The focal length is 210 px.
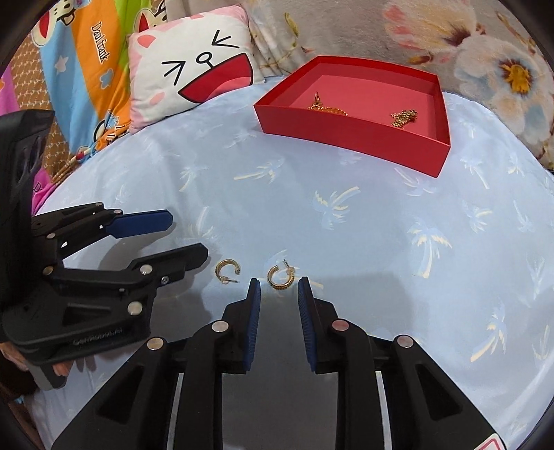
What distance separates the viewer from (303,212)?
0.178 meters

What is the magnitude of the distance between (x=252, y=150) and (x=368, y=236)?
17.7 centimetres

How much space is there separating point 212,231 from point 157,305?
76mm

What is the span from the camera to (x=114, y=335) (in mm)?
62

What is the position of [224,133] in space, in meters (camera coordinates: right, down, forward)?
(-0.084, -0.153, 0.299)

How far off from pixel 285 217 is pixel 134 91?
540 millimetres

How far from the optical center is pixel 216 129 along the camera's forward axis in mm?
315

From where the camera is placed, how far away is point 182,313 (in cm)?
13.1

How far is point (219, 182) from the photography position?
0.217 meters

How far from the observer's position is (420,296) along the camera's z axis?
119 mm

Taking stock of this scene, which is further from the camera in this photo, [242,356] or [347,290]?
[347,290]

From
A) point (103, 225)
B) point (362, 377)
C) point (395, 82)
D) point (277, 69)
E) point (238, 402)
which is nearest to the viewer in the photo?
point (362, 377)

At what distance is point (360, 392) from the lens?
1.78 inches

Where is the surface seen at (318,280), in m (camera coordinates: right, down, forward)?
(0.027, 0.031, 0.138)

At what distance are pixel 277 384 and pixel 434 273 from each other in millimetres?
131

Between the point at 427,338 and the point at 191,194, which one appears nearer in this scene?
the point at 427,338

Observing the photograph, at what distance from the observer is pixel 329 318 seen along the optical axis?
0.085m
